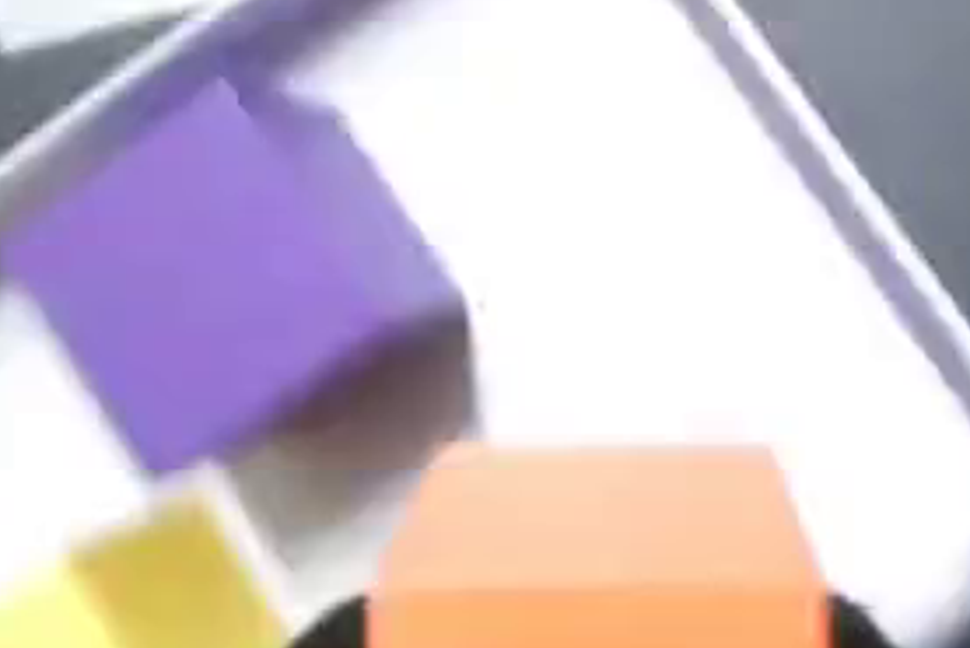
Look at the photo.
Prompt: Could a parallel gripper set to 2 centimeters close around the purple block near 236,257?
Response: nope

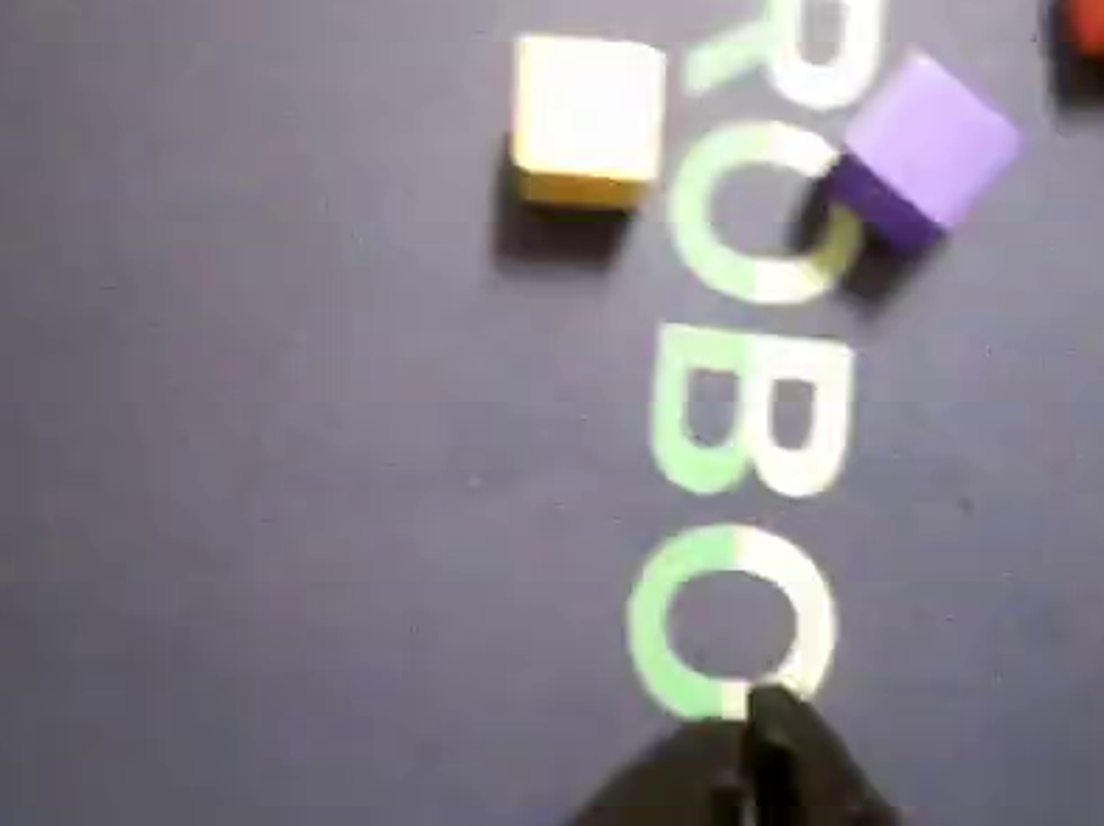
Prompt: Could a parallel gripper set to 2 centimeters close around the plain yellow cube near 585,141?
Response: nope

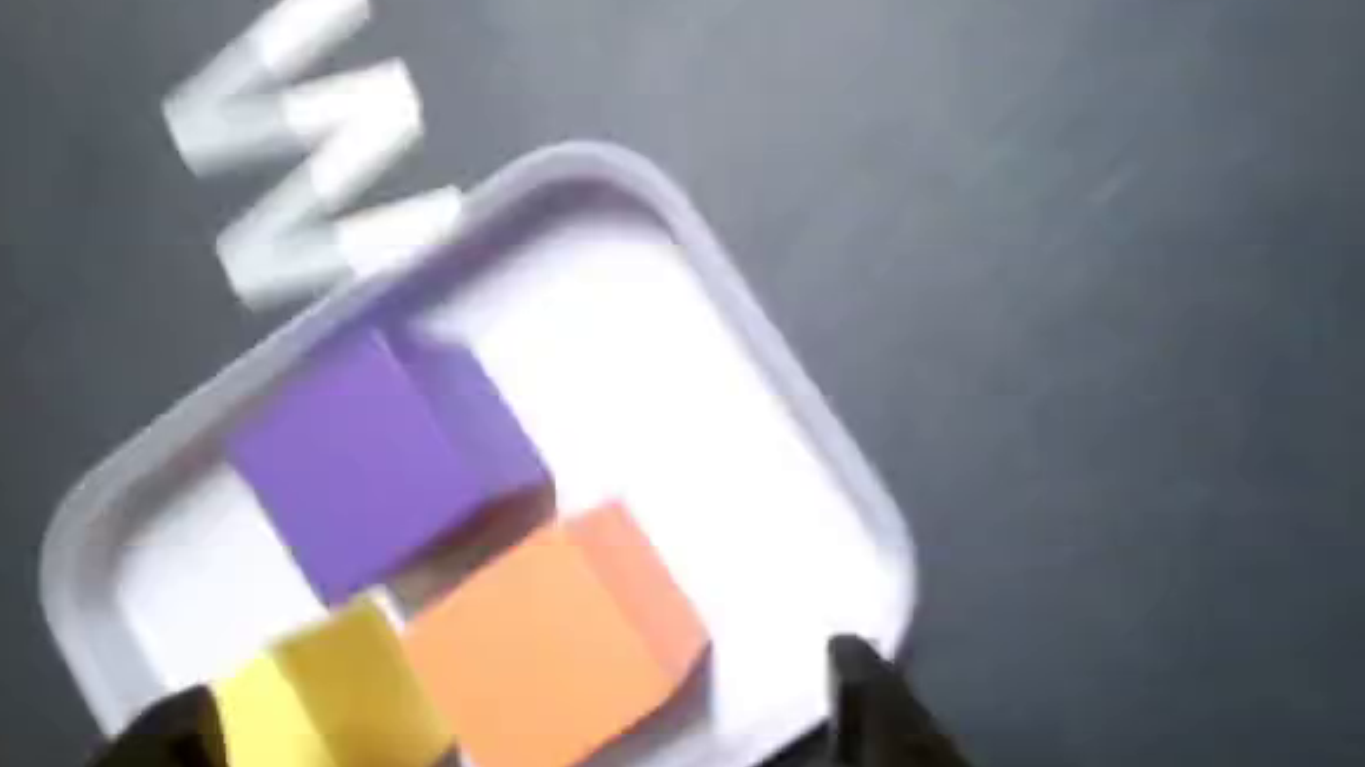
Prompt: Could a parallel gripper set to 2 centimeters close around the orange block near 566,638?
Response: nope

